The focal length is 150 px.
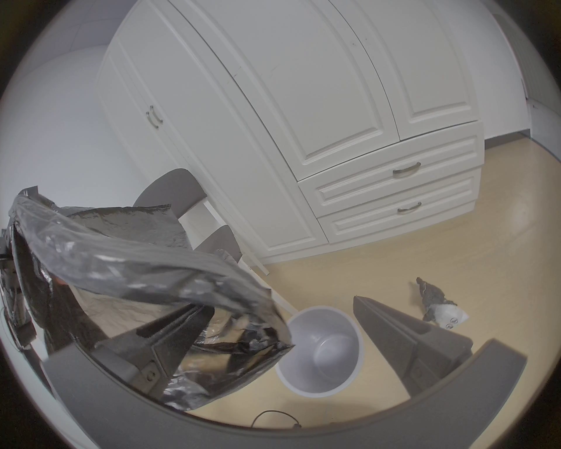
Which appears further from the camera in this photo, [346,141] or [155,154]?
[155,154]

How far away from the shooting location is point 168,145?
1.852 ft

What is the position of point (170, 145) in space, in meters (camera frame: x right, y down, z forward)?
(-0.516, -0.372, 0.563)

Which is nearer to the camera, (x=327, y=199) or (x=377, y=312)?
(x=377, y=312)

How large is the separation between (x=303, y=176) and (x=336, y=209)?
0.637 feet

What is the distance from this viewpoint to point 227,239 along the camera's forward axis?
0.555 m

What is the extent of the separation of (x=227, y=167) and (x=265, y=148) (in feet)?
0.612

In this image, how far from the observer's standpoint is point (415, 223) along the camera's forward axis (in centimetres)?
56.0

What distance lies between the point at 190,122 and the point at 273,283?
903mm

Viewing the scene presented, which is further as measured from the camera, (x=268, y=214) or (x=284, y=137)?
(x=268, y=214)

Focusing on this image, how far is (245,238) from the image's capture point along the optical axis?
872mm

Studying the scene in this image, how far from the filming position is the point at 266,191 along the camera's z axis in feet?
2.076

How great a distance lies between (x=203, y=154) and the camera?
1.874 ft

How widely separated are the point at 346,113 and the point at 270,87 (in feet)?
0.823

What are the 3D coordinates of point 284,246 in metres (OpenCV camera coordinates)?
(0.024, 0.121, 0.842)

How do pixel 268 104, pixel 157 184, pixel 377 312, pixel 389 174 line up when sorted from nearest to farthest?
pixel 377 312 → pixel 268 104 → pixel 389 174 → pixel 157 184

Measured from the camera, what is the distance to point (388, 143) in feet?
1.314

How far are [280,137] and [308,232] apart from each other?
444 millimetres

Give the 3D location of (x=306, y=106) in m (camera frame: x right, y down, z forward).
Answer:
(0.079, -0.367, 0.396)

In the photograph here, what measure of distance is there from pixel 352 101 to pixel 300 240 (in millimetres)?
633

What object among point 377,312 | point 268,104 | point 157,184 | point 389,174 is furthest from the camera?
point 157,184

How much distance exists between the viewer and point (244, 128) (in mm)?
477

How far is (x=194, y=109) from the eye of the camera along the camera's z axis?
445mm
